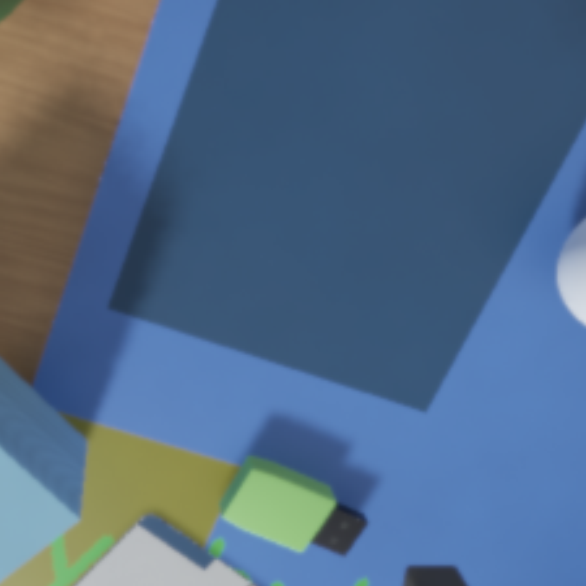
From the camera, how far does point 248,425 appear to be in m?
0.183

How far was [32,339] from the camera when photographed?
0.545 feet

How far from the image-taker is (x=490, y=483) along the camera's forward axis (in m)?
0.203

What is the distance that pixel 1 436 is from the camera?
0.139 meters

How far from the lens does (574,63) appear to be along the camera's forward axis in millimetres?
172

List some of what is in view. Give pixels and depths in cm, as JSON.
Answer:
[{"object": "USB stick", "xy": [290, 509], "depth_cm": 18.4}]

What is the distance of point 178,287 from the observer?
0.550ft
